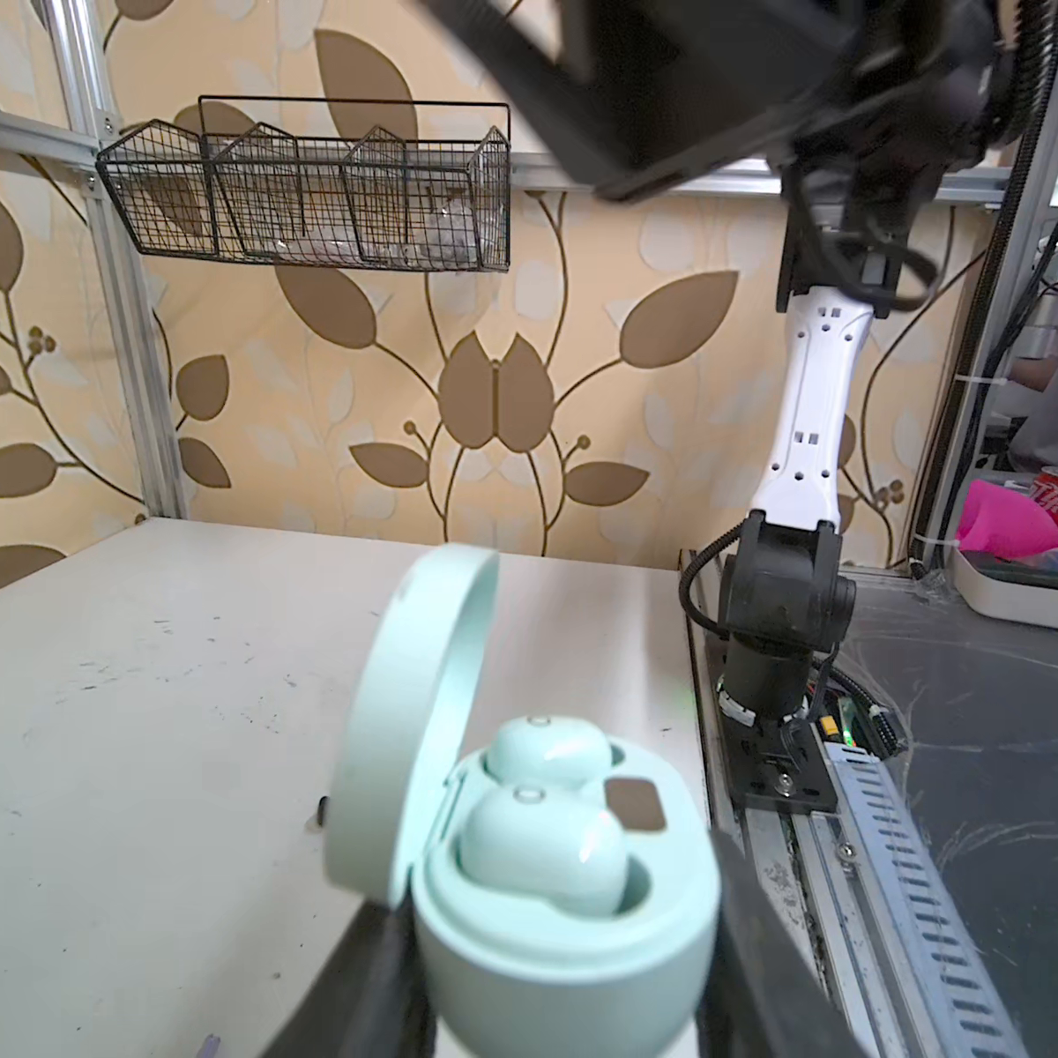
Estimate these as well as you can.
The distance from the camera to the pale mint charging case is 0.06 m.
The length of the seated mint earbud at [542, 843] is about 0.02 m.
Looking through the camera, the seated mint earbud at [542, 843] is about 0.07 m away.
